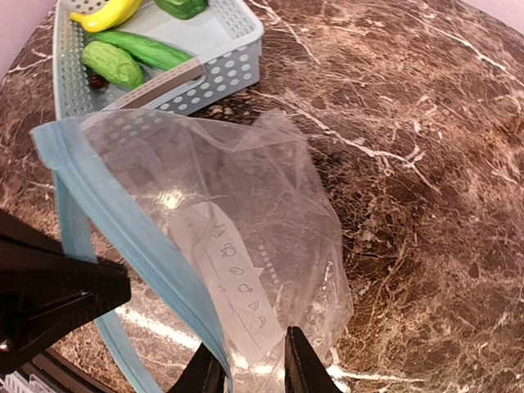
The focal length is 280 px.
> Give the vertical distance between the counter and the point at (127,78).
3.0 cm
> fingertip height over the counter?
15.4 cm
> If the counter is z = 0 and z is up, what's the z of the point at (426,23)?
0.0 cm
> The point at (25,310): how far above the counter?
17.9 cm
